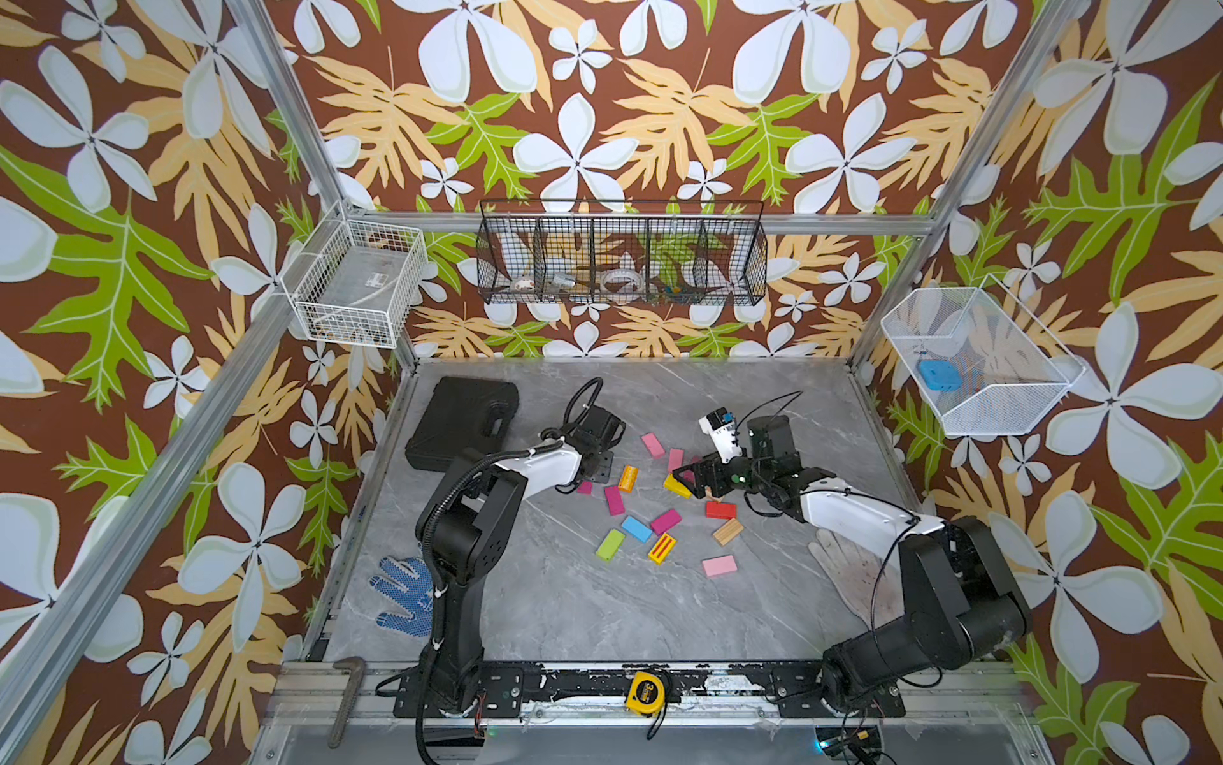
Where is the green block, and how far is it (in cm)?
(606, 550), 90.2 cm
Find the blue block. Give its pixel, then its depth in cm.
(640, 531), 92.2 cm
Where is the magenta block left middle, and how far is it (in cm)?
(613, 496), 98.2 cm
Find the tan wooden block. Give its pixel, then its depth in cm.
(732, 528), 92.8 cm
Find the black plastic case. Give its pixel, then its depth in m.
(453, 403), 1.062 m
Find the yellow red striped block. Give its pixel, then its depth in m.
(663, 547), 0.900 m
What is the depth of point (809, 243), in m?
1.005
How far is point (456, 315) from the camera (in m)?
1.159
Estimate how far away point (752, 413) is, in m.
0.818
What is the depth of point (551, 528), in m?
0.938
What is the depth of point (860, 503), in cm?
57.4
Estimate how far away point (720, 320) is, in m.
1.164
